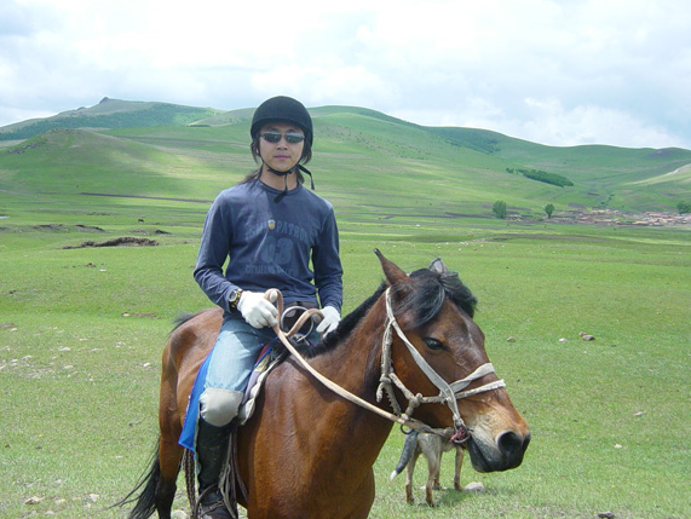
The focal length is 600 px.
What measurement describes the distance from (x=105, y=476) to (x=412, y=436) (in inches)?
161

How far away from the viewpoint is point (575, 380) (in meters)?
13.4

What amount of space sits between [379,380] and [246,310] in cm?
109

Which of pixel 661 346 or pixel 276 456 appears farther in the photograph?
pixel 661 346

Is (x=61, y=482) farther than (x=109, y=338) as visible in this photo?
No

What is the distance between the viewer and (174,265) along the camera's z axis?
2467 centimetres

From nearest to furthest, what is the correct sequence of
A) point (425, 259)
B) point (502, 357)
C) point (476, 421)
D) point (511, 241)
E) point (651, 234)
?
point (476, 421) → point (502, 357) → point (425, 259) → point (511, 241) → point (651, 234)

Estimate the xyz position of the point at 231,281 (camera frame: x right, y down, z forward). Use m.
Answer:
(-0.90, 0.17, 4.74)

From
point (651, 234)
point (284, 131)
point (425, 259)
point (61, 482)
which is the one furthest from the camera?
point (651, 234)

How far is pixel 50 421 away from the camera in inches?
414

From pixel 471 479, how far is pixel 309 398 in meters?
5.63

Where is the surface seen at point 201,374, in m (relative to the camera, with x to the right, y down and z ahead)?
(-1.10, 0.88, 4.57)

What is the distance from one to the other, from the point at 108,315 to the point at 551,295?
48.1 feet

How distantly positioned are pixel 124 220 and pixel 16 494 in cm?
5235

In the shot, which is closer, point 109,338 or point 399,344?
point 399,344

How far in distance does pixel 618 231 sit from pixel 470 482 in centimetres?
6891

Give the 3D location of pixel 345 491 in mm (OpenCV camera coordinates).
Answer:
(0, 1473, 3787)

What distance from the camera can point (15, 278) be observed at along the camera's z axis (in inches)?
871

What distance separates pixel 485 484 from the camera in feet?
27.0

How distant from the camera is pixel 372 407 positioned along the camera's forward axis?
3562 mm

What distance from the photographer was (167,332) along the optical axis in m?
16.9

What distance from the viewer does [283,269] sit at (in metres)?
4.71

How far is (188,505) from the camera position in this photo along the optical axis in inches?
276
